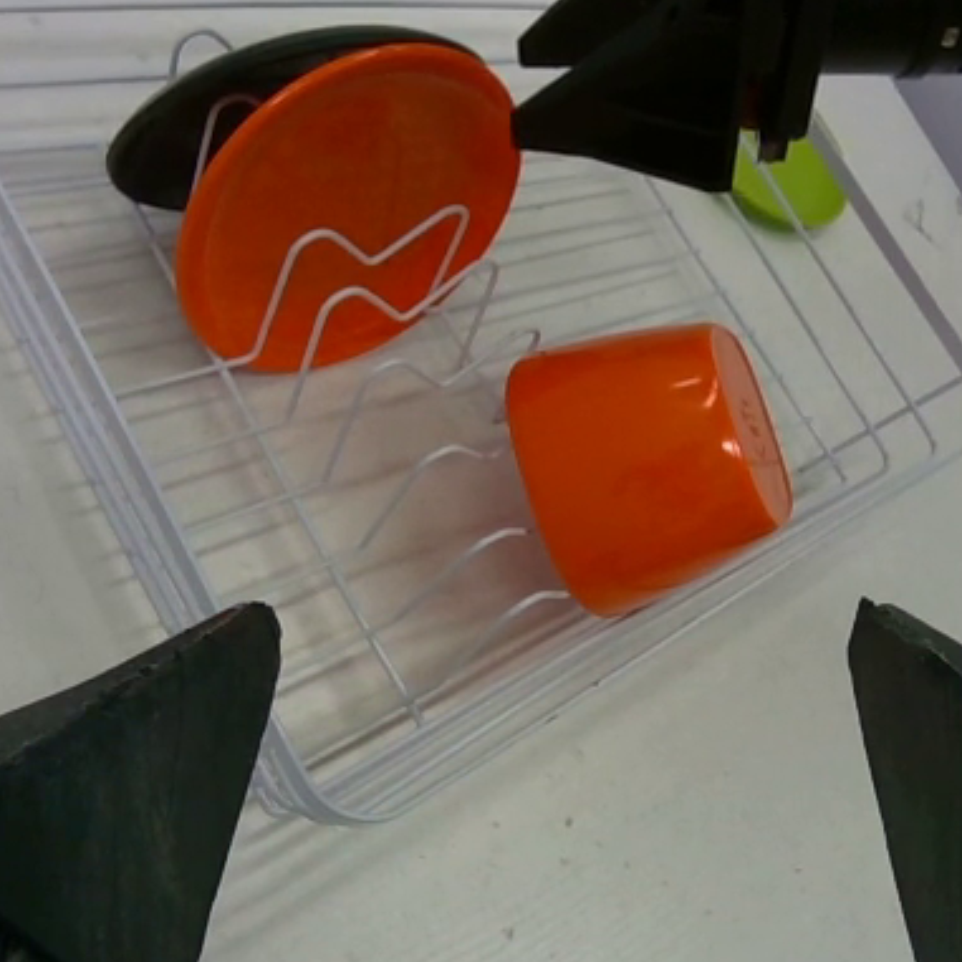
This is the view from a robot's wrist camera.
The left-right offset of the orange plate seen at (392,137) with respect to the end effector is 2.7 inches to the left.
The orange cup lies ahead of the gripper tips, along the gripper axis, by 6.6 inches.
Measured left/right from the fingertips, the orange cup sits 0.9 inches to the right.
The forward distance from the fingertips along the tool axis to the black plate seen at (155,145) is 9.5 inches.
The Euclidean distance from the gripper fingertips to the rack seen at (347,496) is 11.2 inches.
